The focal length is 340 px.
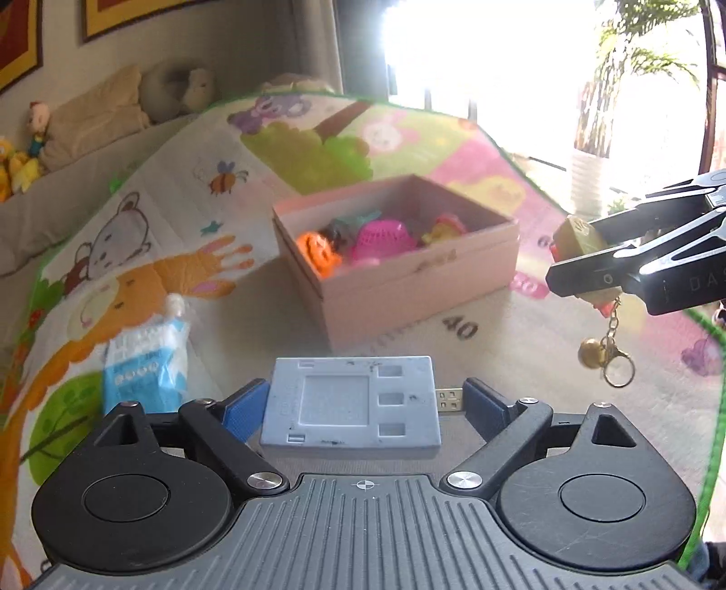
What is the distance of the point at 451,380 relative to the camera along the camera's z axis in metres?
0.240

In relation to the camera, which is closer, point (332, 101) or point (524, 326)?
point (524, 326)

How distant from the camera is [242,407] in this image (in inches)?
4.48

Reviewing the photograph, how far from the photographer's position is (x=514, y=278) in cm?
33.7

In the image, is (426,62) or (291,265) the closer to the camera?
(291,265)

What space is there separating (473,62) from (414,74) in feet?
2.963

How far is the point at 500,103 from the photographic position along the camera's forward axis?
7.519 ft

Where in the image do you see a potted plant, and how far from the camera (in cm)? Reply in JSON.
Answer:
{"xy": [589, 150], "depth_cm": 144.3}

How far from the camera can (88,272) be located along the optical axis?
52.8 cm

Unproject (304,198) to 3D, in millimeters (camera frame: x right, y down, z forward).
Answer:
(-71, -121, 393)

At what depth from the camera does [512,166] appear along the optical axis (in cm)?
50.6

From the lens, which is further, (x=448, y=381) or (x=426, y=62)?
(x=426, y=62)

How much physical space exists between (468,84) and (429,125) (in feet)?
8.432

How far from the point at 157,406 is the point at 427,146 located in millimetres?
565

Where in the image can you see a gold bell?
[591, 353]

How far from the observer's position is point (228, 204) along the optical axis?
562mm

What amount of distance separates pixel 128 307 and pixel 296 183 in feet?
1.137

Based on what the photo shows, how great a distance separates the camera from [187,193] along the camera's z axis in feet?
1.891

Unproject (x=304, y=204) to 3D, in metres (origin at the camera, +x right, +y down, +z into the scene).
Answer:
(-0.071, -0.114, 0.395)
